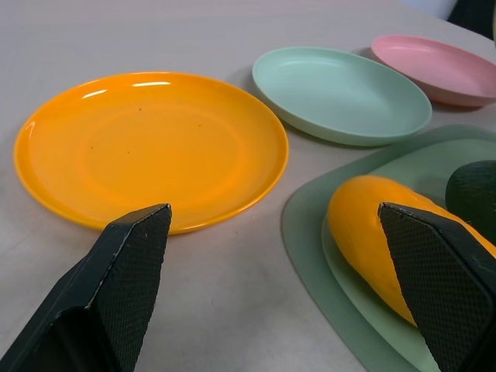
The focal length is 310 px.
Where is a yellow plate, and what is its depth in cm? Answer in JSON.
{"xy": [148, 148], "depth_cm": 24.3}
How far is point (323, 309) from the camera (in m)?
0.165
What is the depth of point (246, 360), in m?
0.145
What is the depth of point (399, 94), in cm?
34.4
